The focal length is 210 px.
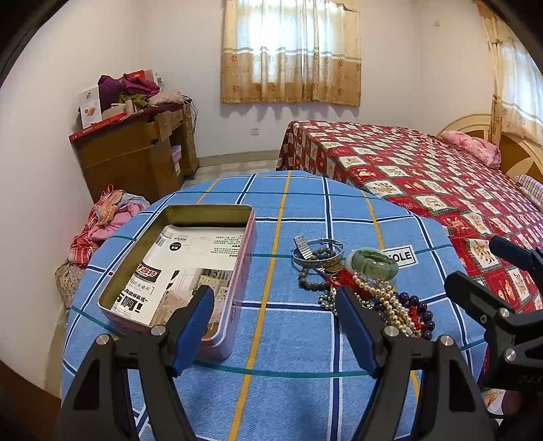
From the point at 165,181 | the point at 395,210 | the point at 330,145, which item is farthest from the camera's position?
the point at 165,181

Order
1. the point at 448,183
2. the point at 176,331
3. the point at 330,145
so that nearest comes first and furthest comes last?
1. the point at 176,331
2. the point at 448,183
3. the point at 330,145

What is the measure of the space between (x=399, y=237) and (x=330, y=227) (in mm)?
112

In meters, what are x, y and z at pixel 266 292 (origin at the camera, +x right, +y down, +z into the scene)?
(-0.009, 0.067, 0.230)

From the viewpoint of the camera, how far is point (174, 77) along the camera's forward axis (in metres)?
1.48

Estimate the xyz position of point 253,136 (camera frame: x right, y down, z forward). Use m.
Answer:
(-0.227, -1.059, 2.086)

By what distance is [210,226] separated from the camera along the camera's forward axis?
31.8cm

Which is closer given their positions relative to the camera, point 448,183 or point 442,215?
point 442,215

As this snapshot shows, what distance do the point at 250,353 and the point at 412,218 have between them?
312mm

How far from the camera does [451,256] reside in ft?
0.72

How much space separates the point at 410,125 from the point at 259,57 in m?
2.04

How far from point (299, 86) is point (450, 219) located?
6.561ft

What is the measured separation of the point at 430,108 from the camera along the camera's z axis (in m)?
1.70

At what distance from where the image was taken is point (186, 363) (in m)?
0.07

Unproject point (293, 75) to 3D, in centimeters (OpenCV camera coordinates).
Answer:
(19.5, -158.1, 164.4)

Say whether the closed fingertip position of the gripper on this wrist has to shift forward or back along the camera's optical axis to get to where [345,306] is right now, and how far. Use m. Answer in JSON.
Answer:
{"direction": "back", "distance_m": 0.035}

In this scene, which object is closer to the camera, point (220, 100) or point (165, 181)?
point (165, 181)

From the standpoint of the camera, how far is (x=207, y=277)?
24.7 centimetres

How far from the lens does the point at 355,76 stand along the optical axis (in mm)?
1653

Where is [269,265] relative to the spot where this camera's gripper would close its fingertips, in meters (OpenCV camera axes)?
(-0.005, 0.006, 0.133)

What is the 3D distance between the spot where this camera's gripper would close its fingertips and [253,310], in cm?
9.7

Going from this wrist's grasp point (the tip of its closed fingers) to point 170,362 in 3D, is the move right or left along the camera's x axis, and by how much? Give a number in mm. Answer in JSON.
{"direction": "left", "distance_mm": 37}

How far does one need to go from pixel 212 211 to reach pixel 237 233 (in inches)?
1.94

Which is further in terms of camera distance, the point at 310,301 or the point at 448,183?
the point at 448,183

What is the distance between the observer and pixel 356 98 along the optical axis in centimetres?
183.0

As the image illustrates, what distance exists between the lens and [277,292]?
0.23 meters

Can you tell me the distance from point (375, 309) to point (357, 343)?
0.465 feet
